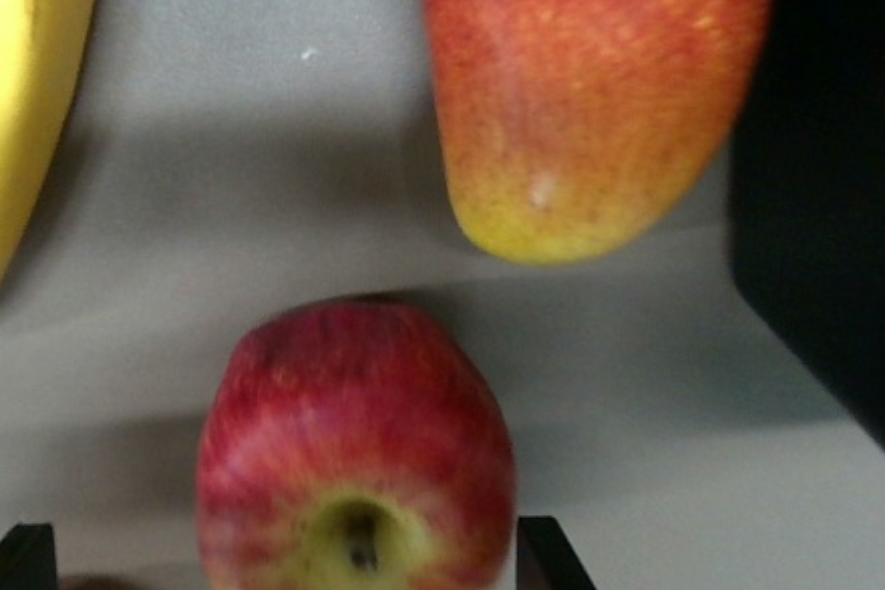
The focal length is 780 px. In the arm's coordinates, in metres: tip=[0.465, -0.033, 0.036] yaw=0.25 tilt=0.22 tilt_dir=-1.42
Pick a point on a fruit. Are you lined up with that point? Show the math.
Fruit: at (355, 470)
Going straight down, the gripper lands at: (291, 537)
Gap right in the image ~ 0.013 m
Gap up in the image ~ 0.029 m
Image right, in the arm's axes = (cos(yaw), sin(yaw)) = (cos(0.25), sin(0.25)) = (0.969, 0.247)
Image up, in the arm's axes = (-sin(yaw), cos(yaw)) = (-0.247, 0.969)
Move = gap right * image right + gap up * image up = 0.013 * (0.969, 0.247) + 0.029 * (-0.247, 0.969) = (0.005, 0.031) m
New position = tip + move = (0.465, -0.033) + (0.005, 0.031) = (0.470, -0.002) m
Length of the move = sqrt(0.005**2 + 0.031**2) = 0.031 m
Lined up (within 0.02 m)? 0.031 >= 0.02, so no
